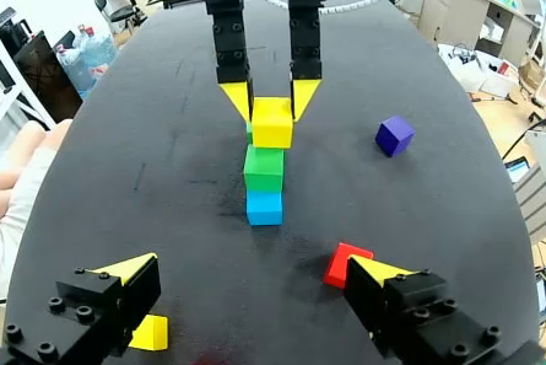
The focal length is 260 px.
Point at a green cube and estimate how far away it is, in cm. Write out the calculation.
Position in the image: (261, 161)
Opposite edges: (263, 191), (264, 148)
Apparent size = sqrt((264 - 263)^2 + (191 - 148)^2) = 43 px
Actual size: about 3.5 cm
Depth = focal length * actual size / apparent size = 260 * 3.5 / 43 = 21.2 cm
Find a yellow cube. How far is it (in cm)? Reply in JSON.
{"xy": [273, 121], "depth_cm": 19.0}
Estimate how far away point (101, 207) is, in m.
0.267
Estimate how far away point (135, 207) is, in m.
0.263
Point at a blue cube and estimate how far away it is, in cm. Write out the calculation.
Position in the image: (265, 204)
Opposite edges: (247, 208), (281, 208)
Apparent size = 281 - 247 = 34 px
Actual size: about 2.9 cm
Depth = focal length * actual size / apparent size = 260 * 2.9 / 34 = 22.2 cm
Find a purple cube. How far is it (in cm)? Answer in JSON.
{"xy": [395, 133], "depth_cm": 24.7}
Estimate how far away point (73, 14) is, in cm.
163.0
